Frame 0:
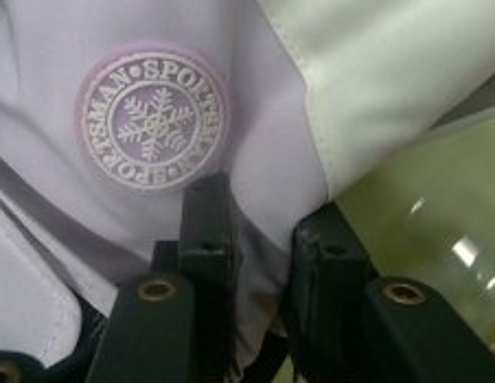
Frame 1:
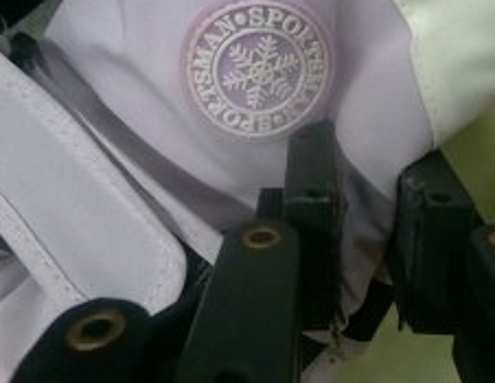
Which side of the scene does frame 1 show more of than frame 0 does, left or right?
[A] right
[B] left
B

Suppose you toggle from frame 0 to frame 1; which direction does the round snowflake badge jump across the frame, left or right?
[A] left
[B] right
B

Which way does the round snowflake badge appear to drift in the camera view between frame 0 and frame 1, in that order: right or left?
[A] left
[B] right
B

